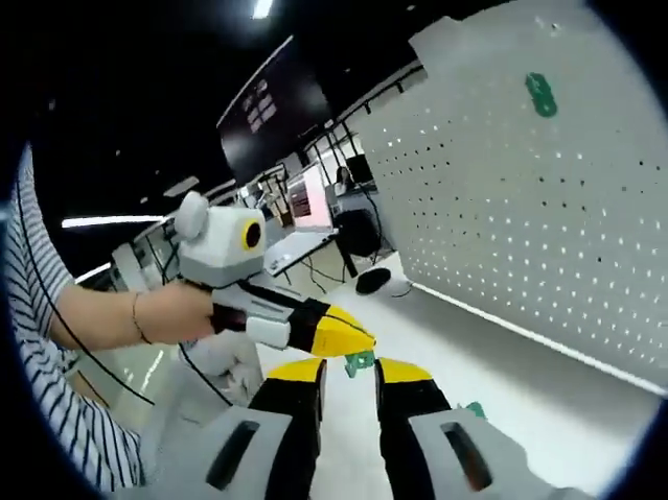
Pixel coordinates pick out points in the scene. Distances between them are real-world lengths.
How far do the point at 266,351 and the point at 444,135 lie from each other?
21.10 inches

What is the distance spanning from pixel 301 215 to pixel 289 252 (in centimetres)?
20.8

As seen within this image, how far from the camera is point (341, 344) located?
0.150 metres

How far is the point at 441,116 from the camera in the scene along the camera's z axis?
220 millimetres

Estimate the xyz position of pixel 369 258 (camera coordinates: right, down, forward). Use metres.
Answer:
(0.427, 0.100, 2.636)

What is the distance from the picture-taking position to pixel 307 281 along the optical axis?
8.888ft

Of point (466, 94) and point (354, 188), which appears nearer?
point (466, 94)

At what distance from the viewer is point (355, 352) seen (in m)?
0.151

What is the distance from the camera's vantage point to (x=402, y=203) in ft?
1.268

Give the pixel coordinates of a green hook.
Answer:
(360,362)

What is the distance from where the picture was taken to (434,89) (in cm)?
20.2

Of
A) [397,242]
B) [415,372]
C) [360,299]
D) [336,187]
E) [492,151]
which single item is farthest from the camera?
[336,187]

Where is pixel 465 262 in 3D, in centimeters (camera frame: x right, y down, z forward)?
(20.8, 1.9, 30.6)

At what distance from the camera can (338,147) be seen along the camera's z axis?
5361 mm

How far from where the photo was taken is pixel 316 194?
2.451 ft

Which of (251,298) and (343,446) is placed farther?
(343,446)

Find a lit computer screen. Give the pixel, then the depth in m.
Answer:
(309, 197), 0.796 m

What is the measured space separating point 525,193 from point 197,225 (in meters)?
0.322

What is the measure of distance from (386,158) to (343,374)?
38.3cm
